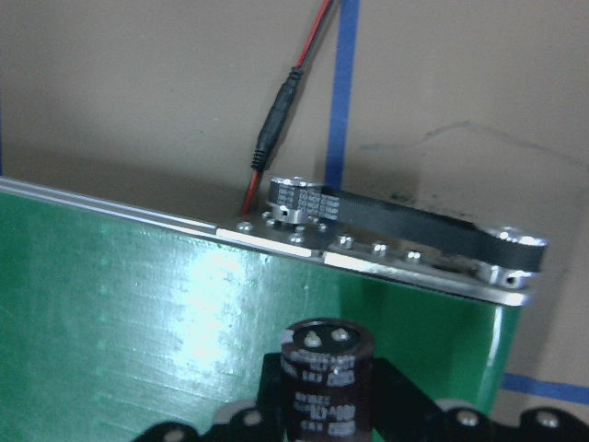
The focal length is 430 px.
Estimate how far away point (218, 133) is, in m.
0.257
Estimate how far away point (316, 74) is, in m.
0.237
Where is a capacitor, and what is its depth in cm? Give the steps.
Position in the image: (326, 363)
Edges: (283, 380), (370, 380)
Apparent size = 370 - 283 = 87 px
Physical size ≈ 2.7 cm
Distance = focal length × physical size / apparent size = 430 × 2.7 / 87 = 13.3 cm
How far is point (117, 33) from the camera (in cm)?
26.5
